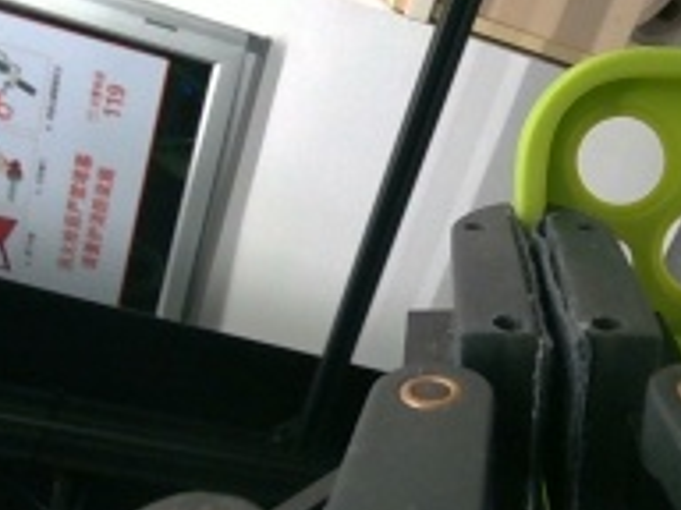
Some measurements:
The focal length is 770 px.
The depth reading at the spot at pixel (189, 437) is 4.0 feet.
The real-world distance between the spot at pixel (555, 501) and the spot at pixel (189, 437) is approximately 3.9 feet.
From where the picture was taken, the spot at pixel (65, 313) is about 4.1 feet away.
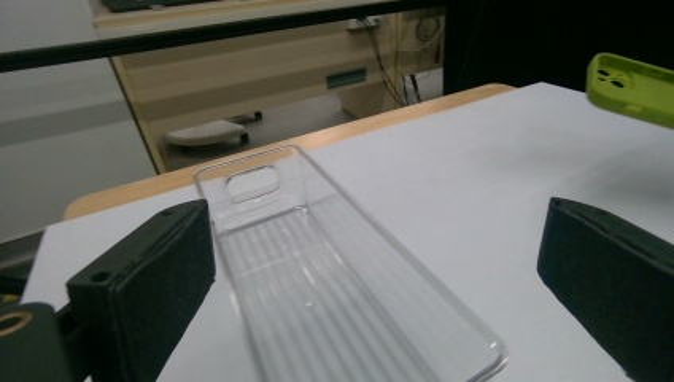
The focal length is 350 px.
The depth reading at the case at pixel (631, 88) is 1.0 feet.
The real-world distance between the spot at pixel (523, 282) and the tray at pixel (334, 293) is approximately 0.5 feet.
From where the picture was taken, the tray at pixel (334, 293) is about 0.9 feet away.
